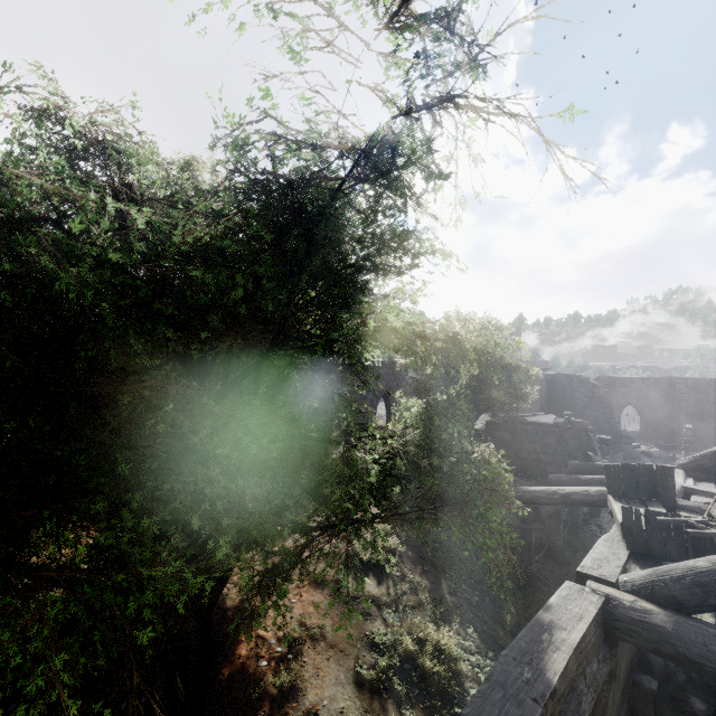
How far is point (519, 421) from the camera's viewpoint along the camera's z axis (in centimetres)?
1719

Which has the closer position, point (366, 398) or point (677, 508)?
point (677, 508)

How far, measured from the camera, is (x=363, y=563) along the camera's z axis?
8023 millimetres

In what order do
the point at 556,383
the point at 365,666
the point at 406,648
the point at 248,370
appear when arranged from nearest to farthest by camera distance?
the point at 248,370 < the point at 365,666 < the point at 406,648 < the point at 556,383

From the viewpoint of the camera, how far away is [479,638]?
6961 millimetres

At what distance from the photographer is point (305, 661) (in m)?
5.76

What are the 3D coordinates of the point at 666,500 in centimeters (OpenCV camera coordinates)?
(553, 256, 642)

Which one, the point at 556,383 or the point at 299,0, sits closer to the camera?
the point at 299,0

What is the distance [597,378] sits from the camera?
3972 cm

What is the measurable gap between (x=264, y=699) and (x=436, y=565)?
4809 mm

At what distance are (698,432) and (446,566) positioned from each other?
3981 centimetres

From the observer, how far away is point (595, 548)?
4977mm

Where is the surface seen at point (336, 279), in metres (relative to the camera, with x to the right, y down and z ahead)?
(-0.16, -0.60, 2.70)

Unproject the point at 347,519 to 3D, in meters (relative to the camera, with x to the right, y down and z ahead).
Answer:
(-0.12, 1.78, 3.94)

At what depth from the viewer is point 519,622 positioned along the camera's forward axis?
7.53 m

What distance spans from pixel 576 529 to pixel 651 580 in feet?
33.3

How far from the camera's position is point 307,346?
3.18m

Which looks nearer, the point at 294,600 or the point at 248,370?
the point at 248,370

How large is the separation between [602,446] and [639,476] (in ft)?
41.4

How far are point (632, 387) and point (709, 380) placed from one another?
19.3ft

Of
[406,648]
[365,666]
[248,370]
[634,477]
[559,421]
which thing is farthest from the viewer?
[559,421]

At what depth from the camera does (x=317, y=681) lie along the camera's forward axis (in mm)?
5516

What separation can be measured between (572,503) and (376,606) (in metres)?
4.97
